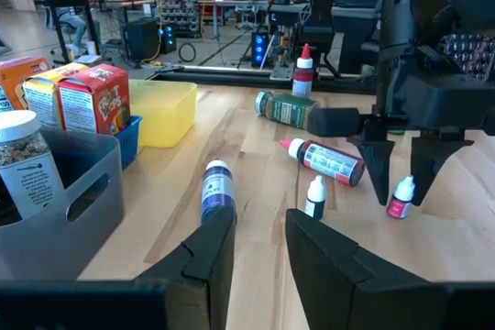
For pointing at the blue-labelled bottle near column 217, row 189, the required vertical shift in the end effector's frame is down.
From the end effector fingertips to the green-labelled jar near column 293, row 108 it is 41.8 cm.
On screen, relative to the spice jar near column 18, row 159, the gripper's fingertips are lower.
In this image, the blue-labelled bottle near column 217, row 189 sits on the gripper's left.
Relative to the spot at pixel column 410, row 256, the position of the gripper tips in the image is higher.
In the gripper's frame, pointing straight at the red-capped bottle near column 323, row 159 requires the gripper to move down.
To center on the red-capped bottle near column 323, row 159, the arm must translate right.
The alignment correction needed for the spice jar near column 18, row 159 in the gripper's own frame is 20.1 cm to the left and 2.8 cm down.
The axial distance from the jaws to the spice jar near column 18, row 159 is 15.0 cm.
